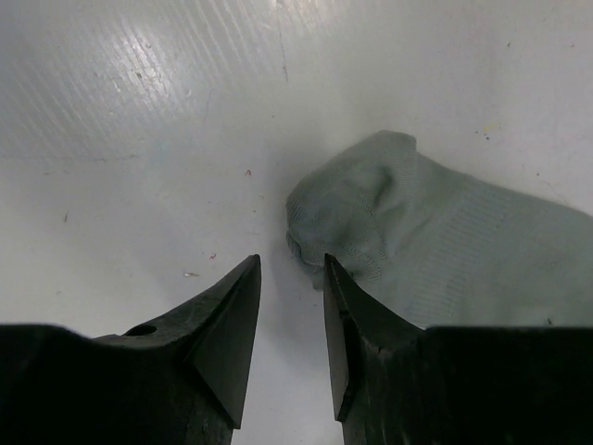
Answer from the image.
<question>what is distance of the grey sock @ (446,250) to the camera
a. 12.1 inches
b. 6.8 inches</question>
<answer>b</answer>
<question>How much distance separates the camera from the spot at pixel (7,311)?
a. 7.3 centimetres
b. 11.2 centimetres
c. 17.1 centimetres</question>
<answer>c</answer>
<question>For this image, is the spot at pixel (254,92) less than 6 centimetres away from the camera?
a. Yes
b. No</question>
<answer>b</answer>
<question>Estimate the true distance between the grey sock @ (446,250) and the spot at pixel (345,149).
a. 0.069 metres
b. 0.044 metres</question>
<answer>a</answer>
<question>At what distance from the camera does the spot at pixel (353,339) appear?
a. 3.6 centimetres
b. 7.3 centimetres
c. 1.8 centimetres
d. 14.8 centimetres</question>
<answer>b</answer>
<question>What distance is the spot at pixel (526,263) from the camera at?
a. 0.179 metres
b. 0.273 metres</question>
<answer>a</answer>
